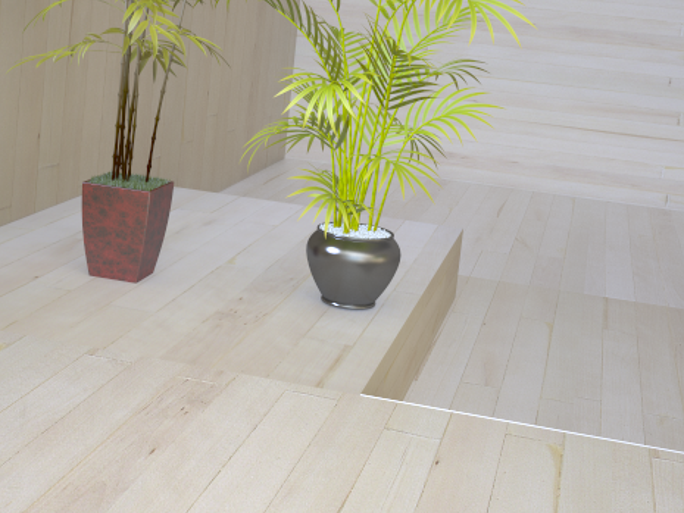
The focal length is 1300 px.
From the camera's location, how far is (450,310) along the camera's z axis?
15.6ft

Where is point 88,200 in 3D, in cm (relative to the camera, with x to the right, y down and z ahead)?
(-69, -15, 354)

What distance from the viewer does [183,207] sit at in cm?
468

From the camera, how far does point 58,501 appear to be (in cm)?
218

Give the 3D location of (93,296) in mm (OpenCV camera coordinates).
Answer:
(-654, 105, 3413)

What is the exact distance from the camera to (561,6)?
7.37 metres

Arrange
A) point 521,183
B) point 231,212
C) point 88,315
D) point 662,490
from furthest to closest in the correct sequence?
point 521,183
point 231,212
point 88,315
point 662,490

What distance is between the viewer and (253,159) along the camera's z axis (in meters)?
7.13

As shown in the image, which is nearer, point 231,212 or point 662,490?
point 662,490

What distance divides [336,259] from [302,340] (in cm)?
32

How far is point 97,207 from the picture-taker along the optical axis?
354 centimetres

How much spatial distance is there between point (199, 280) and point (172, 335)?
56 cm

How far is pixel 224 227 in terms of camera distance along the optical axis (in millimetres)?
4442

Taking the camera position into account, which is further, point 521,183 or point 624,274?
point 521,183

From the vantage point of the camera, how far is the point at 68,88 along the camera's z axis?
14.6 feet

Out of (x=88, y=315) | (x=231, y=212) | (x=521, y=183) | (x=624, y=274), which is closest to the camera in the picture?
(x=88, y=315)

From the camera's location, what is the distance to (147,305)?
3392mm

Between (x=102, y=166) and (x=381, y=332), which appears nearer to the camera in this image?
(x=381, y=332)

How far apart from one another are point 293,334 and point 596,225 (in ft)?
12.3

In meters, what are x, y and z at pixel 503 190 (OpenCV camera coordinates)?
(0.92, -0.38, 7.52)

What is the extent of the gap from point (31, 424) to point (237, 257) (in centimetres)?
158

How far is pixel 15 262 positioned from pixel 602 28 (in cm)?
458

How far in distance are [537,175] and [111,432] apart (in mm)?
5382
